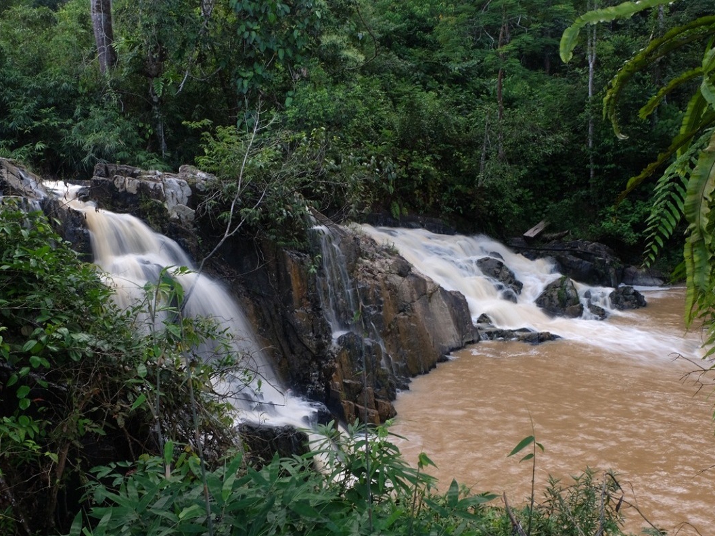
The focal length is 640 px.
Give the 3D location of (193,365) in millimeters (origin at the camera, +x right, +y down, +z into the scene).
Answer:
(-797, 475, 3133)

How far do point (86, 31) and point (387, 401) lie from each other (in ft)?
39.3

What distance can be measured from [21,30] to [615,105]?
15785 mm

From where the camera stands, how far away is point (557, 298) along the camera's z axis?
46.2 feet

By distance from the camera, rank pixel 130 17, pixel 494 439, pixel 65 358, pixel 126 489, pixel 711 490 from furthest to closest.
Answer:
pixel 130 17 → pixel 494 439 → pixel 711 490 → pixel 65 358 → pixel 126 489

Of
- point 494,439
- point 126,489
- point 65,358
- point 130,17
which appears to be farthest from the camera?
point 130,17

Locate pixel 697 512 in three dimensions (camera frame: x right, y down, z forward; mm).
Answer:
(3243, 2332, 6069)

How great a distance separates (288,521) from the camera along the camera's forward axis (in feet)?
6.36

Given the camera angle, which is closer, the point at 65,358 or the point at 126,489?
the point at 126,489

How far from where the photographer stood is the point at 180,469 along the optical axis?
2411 millimetres

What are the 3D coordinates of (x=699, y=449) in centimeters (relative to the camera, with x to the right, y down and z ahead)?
(405, 215, 752)

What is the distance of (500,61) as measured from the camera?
2258 cm

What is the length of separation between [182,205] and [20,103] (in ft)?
19.1

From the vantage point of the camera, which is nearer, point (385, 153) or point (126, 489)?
point (126, 489)

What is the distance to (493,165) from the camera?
55.8 feet

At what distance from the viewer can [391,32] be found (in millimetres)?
22610

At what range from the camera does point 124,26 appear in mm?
13866

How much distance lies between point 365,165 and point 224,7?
579 centimetres

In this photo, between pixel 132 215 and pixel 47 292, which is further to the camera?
pixel 132 215

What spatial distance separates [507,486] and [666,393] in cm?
422

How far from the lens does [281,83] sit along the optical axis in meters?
13.6

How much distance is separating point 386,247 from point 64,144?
6.31m

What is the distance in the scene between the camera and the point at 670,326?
13.3m
